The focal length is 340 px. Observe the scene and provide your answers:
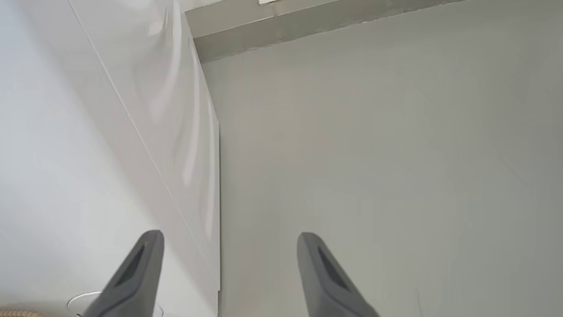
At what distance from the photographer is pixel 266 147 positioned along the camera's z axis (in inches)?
25.24

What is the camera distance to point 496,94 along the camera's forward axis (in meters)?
0.65

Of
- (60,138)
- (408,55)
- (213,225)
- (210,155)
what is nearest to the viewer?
(60,138)

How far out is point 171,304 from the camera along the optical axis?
13.70 inches

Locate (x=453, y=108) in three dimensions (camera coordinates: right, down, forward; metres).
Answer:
(0.287, -0.082, 0.641)

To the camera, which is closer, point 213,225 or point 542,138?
point 213,225

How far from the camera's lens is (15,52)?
6.02 inches

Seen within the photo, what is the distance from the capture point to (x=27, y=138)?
0.18 m

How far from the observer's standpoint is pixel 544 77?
2.182ft

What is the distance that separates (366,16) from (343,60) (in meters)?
0.20

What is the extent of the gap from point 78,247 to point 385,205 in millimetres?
400

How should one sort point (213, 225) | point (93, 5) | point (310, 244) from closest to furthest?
point (310, 244)
point (93, 5)
point (213, 225)

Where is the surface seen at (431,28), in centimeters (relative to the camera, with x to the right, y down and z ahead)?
(33.5, -29.2, 86.5)

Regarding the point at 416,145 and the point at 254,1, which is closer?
the point at 416,145

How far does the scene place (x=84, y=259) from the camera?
27.4 centimetres

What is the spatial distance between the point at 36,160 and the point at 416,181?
0.48 metres

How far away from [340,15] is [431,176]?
559 mm

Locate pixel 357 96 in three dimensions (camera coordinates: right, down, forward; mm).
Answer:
(144, -118, 713)

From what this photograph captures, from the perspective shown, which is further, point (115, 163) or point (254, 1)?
point (254, 1)

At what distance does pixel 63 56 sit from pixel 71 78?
1.2cm

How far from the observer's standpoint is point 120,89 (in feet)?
0.77

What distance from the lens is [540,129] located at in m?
0.57

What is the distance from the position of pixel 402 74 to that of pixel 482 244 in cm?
40.4
